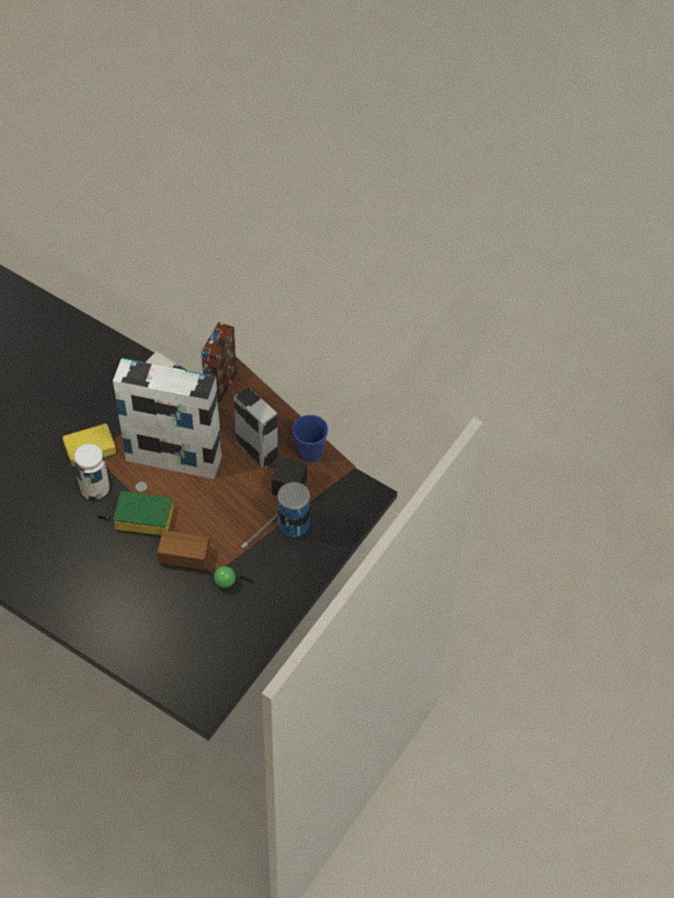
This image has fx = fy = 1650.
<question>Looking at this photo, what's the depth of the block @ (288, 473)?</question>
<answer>3.51 m</answer>
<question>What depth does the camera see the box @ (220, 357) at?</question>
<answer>3.56 m</answer>
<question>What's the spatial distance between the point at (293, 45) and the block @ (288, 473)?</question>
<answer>2.55 m</answer>
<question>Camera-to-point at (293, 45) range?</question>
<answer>5.61 m</answer>
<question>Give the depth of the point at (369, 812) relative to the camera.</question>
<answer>4.10 m</answer>
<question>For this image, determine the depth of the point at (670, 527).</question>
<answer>4.58 m</answer>
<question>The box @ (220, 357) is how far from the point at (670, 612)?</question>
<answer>1.57 m</answer>
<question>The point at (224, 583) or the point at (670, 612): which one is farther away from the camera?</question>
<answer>the point at (670, 612)</answer>
